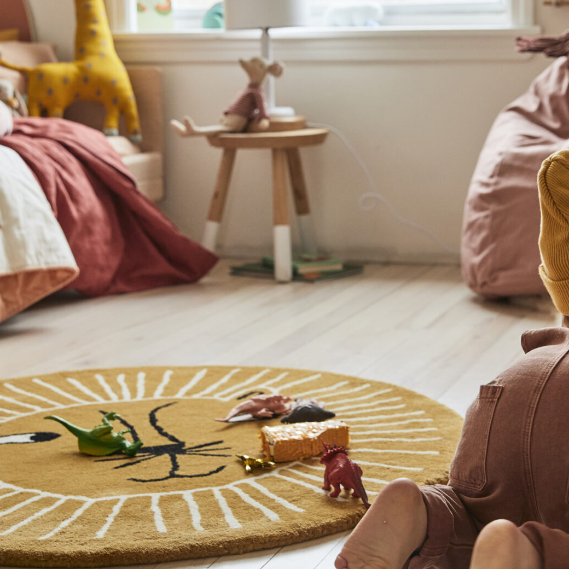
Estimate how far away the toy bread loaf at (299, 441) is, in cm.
181.0
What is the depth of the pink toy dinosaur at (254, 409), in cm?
202.7
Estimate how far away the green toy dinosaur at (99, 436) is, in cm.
184.7
